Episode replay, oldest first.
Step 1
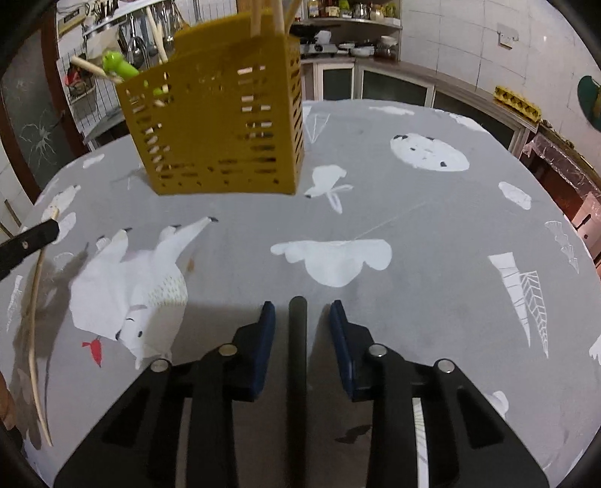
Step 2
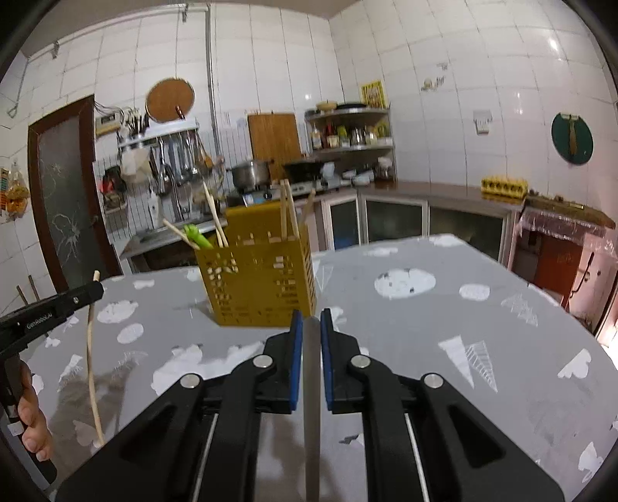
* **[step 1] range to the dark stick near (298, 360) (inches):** 4.3
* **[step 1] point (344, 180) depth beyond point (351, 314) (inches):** 2.9
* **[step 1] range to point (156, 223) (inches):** 7.1
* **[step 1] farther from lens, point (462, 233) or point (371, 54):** point (371, 54)
